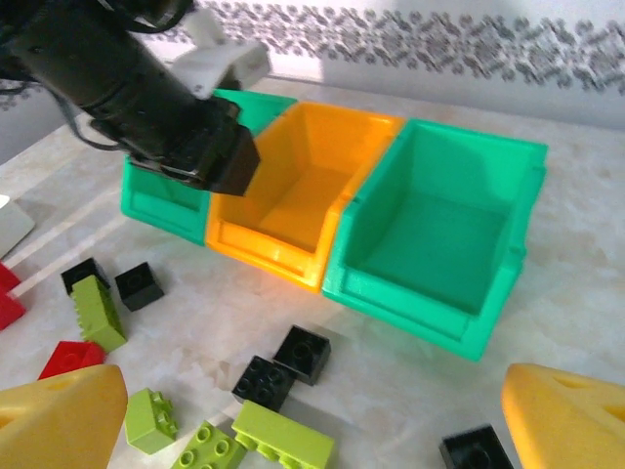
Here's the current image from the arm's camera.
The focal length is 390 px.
I'd like to know which is nearer the camera: pixel x=585, y=14 or the containers near x=265, y=249. Use a full sentence.
Of the containers near x=265, y=249 and pixel x=585, y=14, the one nearer the lens is the containers near x=265, y=249.
Any idea how far pixel x=52, y=385 is from the containers near x=265, y=249? Use a full sentence.
The segment joining pixel x=52, y=385 and the containers near x=265, y=249 has a length of 0.241 meters.
Camera distance of pixel x=356, y=374? Use a full sentence.
From the viewpoint of this photo, pixel x=356, y=374 is 0.286 meters away.
What is the distance between pixel x=585, y=14 and pixel x=375, y=189, measured point to point? Tell me briefly.
The distance separating pixel x=585, y=14 and pixel x=375, y=189 is roughly 0.307 meters.
In this picture, how far from the camera is pixel x=52, y=385? Answer in a sentence.
The distance between the camera and pixel x=52, y=385 comes out to 0.078 meters.
